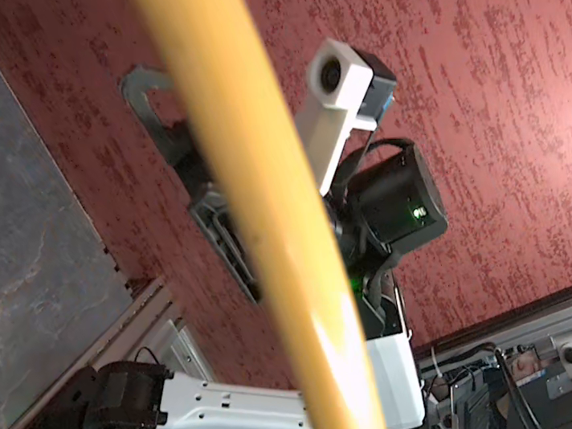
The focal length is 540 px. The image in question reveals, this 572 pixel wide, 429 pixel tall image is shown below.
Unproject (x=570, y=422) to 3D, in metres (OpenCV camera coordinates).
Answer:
(0.360, 0.247, 0.627)

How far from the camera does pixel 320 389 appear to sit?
2.33 inches

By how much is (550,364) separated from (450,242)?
238 millimetres

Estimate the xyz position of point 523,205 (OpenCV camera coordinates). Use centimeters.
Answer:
(35.5, -1.3, 75.5)

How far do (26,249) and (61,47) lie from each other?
0.932ft

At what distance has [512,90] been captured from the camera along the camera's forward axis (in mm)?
709

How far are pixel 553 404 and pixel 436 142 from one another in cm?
38.1

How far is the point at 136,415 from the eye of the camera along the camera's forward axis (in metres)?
0.573

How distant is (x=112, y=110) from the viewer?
857mm

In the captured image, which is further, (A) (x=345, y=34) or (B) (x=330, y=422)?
(A) (x=345, y=34)

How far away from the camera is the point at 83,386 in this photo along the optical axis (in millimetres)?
637

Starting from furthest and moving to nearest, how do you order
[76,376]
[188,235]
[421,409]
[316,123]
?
[188,235] → [76,376] → [421,409] → [316,123]

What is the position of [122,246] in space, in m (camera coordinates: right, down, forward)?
(-0.248, 0.048, 0.926)

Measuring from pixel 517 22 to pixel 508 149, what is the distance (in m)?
0.162

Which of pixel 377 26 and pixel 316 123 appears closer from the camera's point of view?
pixel 316 123

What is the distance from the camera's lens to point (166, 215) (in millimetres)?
893

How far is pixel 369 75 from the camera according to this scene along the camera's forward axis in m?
0.319

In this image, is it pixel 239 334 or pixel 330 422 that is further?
pixel 239 334

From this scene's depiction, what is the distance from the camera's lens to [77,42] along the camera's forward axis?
2.745ft

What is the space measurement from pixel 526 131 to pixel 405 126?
0.173 meters

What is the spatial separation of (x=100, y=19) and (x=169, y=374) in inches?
18.96

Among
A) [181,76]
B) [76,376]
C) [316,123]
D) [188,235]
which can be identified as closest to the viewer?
[181,76]

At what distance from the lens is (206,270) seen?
2.982 ft
